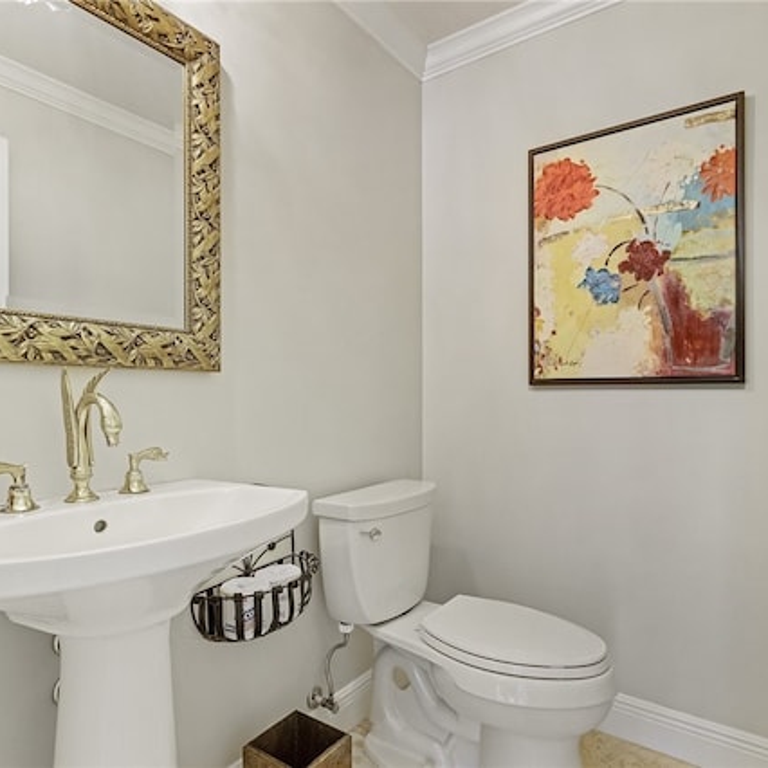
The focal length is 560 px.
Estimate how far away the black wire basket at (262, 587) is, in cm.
123.3
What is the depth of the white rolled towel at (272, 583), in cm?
130.4
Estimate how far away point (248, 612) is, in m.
1.22
